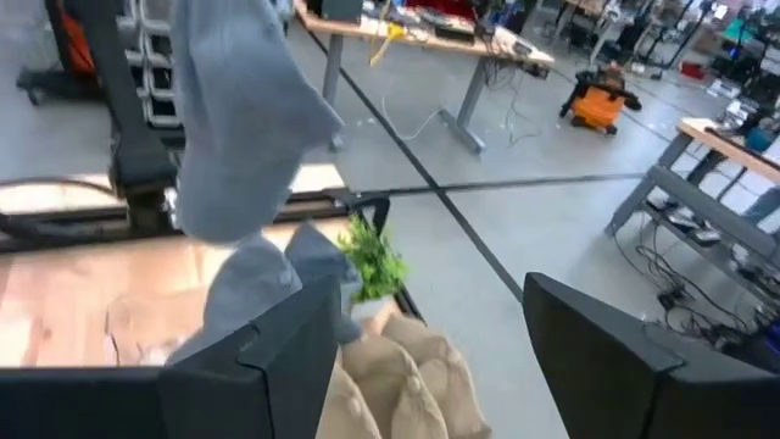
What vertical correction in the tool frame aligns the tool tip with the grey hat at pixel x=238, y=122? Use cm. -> up: 2.8 cm
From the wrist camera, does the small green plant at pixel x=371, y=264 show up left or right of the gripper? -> left
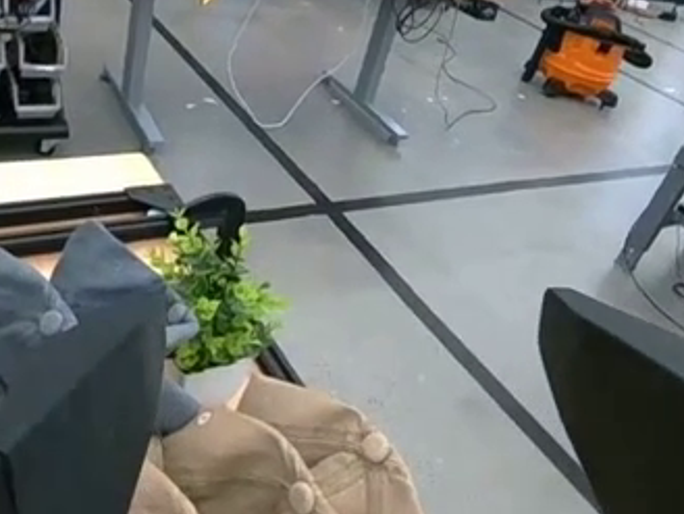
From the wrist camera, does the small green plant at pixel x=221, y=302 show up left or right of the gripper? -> left
